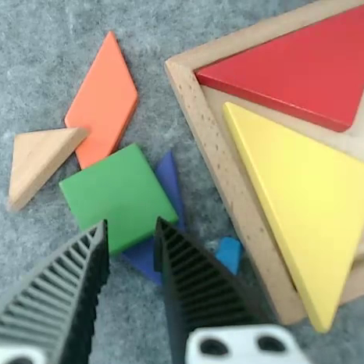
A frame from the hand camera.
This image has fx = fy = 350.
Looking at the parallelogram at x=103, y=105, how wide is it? Approximately 0.027 m.
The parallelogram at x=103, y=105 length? 0.050 m or so.
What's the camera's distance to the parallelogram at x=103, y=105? 0.157 m.
